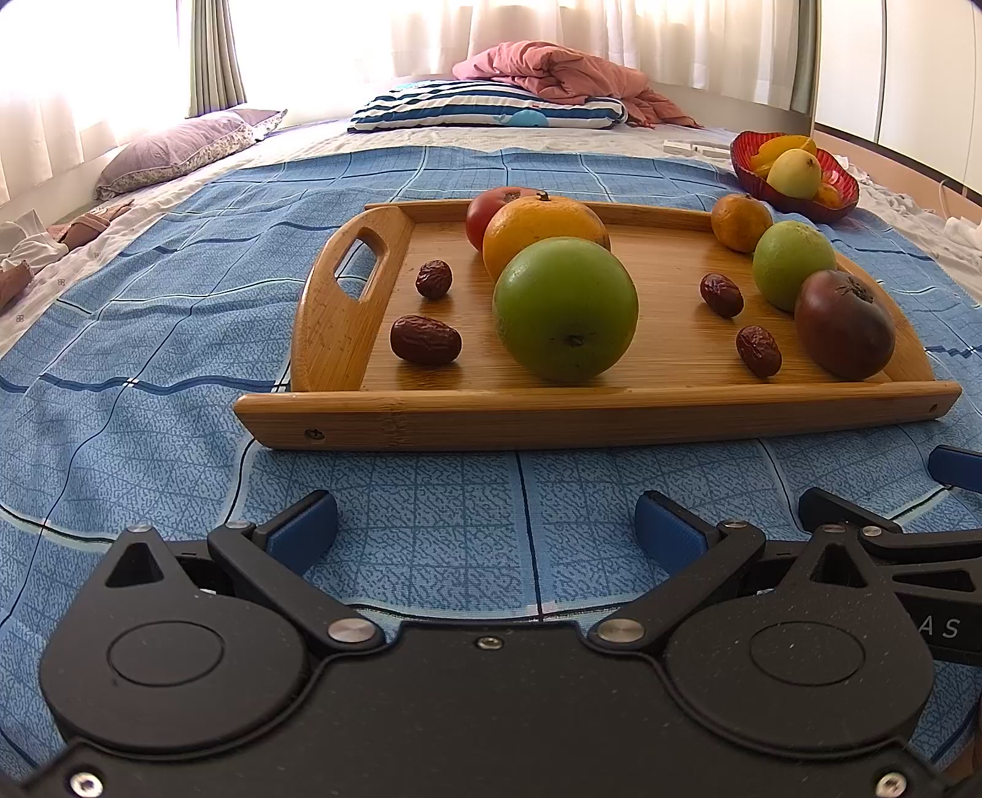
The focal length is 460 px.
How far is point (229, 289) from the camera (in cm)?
28.3
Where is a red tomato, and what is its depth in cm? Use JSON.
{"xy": [485, 201], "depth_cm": 27.4}
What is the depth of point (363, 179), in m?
0.50
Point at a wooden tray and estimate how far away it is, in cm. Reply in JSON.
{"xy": [704, 395], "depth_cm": 15.7}
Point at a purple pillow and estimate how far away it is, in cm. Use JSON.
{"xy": [151, 159], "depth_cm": 84.8}
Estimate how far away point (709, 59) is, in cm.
123.6
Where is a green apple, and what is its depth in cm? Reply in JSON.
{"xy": [564, 306], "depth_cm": 16.3}
